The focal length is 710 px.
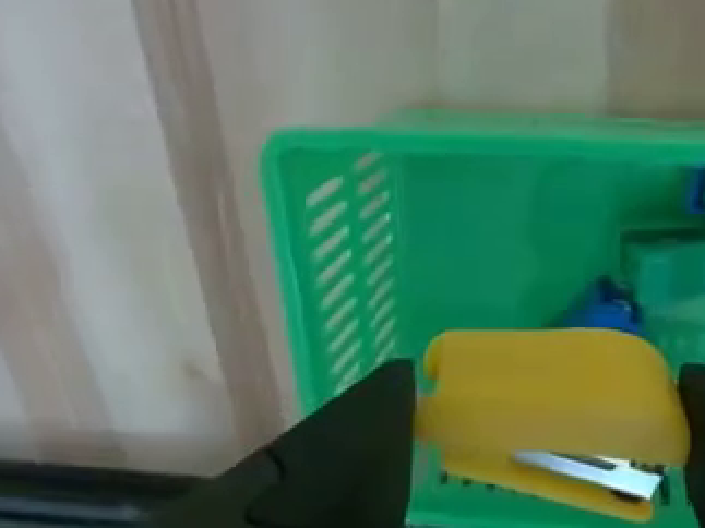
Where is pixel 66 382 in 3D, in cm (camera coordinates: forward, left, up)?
(28.4, 10.3, -4.4)

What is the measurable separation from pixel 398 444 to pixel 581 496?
0.028 metres

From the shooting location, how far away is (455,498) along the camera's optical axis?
0.190m

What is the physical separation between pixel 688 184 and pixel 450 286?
77 millimetres

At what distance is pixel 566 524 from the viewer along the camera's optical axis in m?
0.179

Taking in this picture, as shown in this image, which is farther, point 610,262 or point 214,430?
point 214,430

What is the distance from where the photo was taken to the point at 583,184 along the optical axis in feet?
0.622

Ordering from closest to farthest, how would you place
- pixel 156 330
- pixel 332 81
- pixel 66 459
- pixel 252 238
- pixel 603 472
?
1. pixel 603 472
2. pixel 332 81
3. pixel 252 238
4. pixel 156 330
5. pixel 66 459

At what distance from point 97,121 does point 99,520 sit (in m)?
0.157

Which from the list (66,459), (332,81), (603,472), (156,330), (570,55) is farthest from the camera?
(66,459)

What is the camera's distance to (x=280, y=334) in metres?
0.245

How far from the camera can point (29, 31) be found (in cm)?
21.9

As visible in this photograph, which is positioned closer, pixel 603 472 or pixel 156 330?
pixel 603 472

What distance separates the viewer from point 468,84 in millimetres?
187

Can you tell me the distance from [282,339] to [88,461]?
0.112m

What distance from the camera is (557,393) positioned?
87 mm

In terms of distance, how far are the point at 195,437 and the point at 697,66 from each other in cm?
21.7

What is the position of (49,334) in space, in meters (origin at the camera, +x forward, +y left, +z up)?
(0.274, 0.106, -0.025)

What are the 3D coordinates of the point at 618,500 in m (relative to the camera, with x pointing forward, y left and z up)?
(0.096, -0.038, -0.034)

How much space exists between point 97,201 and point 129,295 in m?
0.034

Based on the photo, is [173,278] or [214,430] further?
[214,430]

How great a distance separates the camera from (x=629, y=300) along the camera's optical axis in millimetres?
192

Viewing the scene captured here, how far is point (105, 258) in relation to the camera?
0.822 ft
